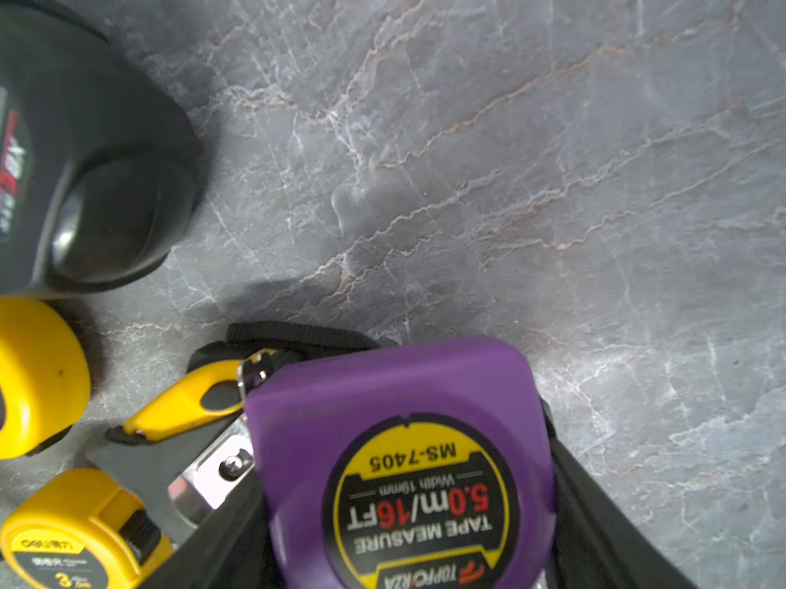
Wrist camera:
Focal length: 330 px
offset fingertips→the tape measure at x=80, y=538, gripper frame, all three axes
I need it in cm. Return JSON. Positive means right and up and forward.
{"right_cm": -12.9, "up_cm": -5.1, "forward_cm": 1.0}
